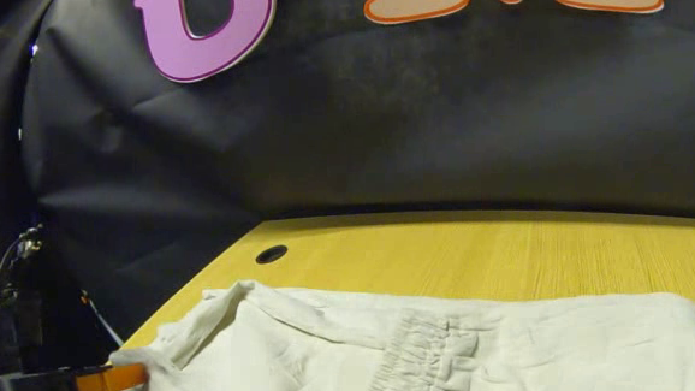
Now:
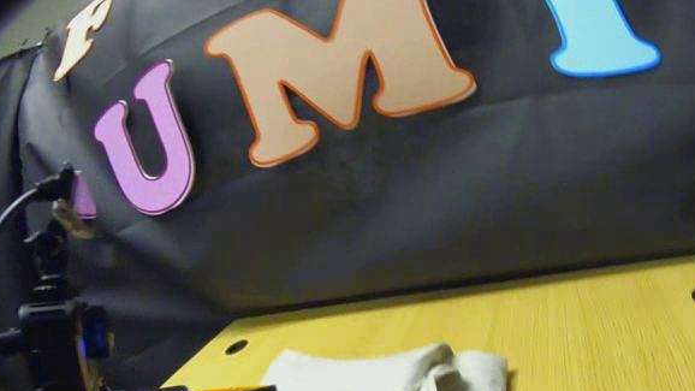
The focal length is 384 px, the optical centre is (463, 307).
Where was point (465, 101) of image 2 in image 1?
[649, 17]
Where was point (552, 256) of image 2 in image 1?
[694, 201]
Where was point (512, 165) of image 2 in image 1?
[687, 95]
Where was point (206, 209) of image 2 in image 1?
[269, 75]
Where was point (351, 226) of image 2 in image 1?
[474, 118]
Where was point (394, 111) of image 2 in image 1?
[570, 1]
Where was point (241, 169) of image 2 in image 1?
[339, 26]
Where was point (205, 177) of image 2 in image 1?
[281, 34]
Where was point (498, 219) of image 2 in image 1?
[656, 147]
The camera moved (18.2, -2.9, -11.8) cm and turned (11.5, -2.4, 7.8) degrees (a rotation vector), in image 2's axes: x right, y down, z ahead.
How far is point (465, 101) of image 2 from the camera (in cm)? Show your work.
Same point in image 1: (649, 17)
Lens distortion: too large to triangulate
Estimated depth ≈ 46.8 cm
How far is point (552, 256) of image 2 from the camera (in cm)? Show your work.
Same point in image 1: (694, 201)
Lens distortion: too large to triangulate
Estimated depth ≈ 58.1 cm
